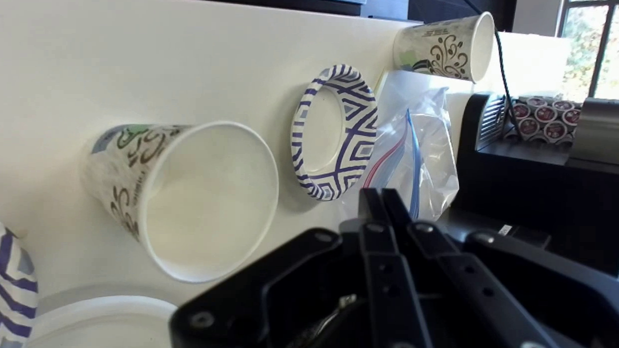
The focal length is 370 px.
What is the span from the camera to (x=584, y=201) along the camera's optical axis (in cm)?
69.0

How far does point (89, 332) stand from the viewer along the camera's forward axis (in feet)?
0.884

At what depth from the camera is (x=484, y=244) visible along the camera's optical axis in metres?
0.116

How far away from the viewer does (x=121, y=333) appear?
0.290 meters

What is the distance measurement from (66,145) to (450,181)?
1.446 ft

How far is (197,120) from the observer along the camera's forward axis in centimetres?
30.6

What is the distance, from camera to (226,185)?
0.827 ft

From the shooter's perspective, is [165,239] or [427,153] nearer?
[165,239]

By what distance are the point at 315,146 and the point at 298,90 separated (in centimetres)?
7.1

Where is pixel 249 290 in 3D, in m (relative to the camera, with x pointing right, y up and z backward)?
(-0.015, -0.030, -0.095)

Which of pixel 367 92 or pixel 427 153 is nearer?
pixel 367 92

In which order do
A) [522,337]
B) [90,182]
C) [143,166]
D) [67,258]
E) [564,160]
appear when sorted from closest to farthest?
[522,337]
[143,166]
[90,182]
[67,258]
[564,160]

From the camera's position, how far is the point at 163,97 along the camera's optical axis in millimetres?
279

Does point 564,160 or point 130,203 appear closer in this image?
point 130,203

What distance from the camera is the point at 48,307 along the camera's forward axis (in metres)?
0.248

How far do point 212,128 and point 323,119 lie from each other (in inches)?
10.04

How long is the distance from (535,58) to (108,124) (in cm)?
137.0

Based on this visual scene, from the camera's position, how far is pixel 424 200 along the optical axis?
0.477 m

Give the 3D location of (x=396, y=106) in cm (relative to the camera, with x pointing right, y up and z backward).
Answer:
(13.0, 10.2, -55.0)

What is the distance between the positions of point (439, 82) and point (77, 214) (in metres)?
0.575

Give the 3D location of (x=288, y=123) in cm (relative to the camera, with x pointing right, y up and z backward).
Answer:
(-2.2, 5.4, -38.9)

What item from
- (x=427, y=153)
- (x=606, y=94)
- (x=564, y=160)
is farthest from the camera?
(x=606, y=94)

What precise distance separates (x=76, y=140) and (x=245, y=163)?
0.113m
